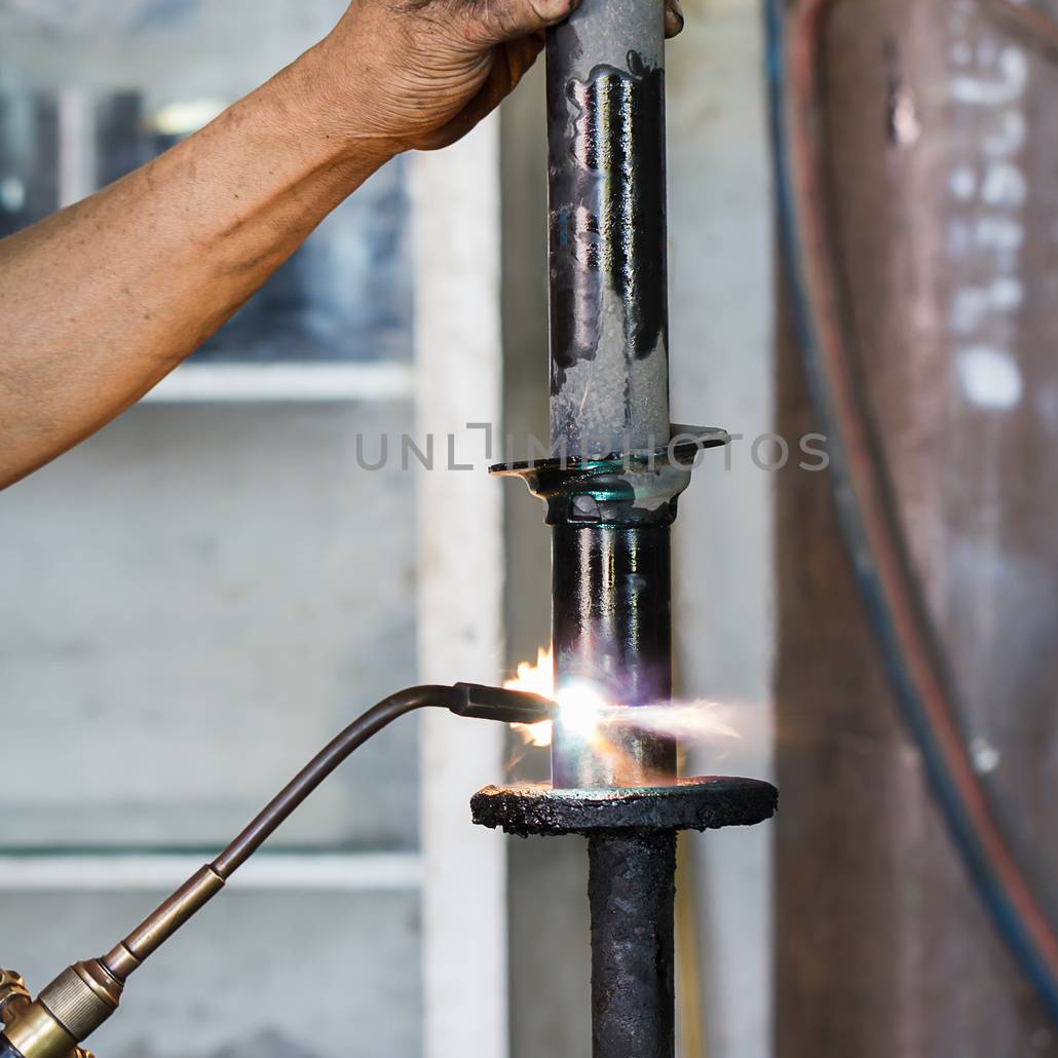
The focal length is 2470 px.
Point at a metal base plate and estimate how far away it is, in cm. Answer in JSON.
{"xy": [626, 807], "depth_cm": 97.7}
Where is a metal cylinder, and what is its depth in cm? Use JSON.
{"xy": [607, 263], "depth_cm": 100.7}
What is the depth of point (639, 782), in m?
0.999
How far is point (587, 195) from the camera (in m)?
1.007
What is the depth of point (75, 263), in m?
1.405
